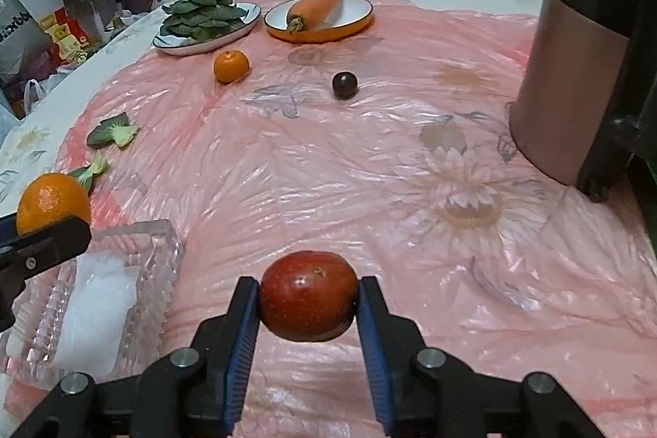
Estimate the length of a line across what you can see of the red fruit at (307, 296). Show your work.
True span ≈ 2.8 cm
Edge pixels: (306, 341), (310, 251)
Apparent span = √((310 − 306)² + (341 − 251)²) = 90 px
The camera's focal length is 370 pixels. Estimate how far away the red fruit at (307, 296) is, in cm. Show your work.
Depth = focal length × true span ÷ apparent span = 370 × 2.8 ÷ 90 = 11.5 cm
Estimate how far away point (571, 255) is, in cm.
22.4
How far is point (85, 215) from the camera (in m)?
0.162
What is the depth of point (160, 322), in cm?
23.6
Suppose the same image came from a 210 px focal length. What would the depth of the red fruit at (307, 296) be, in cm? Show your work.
Depth = focal length × true span ÷ apparent span = 210 × 2.8 ÷ 90 = 6.5 cm
